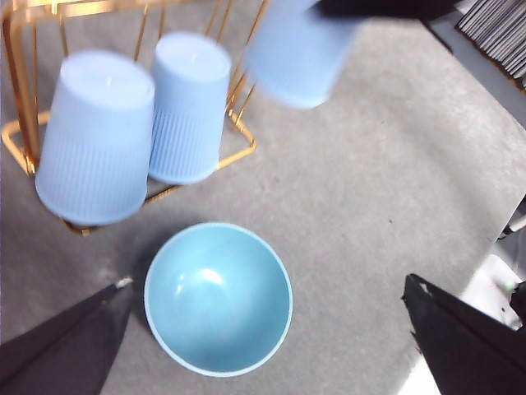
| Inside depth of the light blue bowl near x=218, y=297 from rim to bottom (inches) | 1.9 |
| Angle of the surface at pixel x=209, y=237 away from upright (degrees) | 21 |
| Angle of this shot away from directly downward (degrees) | 38 |
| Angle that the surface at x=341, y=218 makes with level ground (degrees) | 0 |
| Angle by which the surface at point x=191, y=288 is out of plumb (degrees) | 79 |
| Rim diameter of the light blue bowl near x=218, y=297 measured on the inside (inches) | 4.4 |
